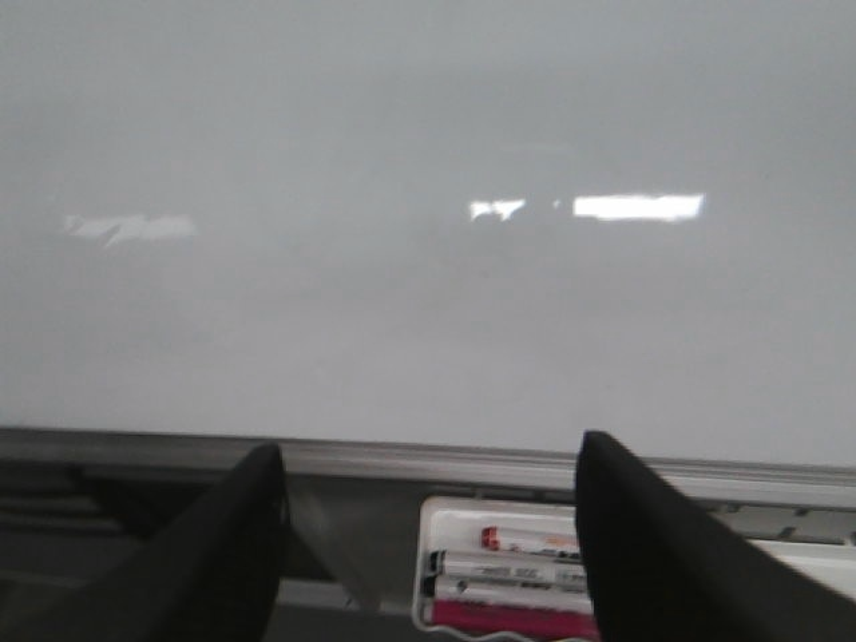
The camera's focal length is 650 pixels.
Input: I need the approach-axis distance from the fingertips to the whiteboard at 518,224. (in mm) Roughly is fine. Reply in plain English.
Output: Close to 182 millimeters.
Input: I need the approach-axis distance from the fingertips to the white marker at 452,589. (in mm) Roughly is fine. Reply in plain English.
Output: Close to 231 millimeters.
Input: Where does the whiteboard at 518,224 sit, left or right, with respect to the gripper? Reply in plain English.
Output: Looks like right.
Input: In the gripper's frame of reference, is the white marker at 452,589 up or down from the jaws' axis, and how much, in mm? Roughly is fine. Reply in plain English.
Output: It's 244 millimeters down.
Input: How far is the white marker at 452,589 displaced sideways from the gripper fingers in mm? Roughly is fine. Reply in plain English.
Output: Around 15 millimeters to the right.
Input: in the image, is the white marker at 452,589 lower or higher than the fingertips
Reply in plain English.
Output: The white marker at 452,589 is lower in the image.
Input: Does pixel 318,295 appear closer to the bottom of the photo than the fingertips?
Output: No.
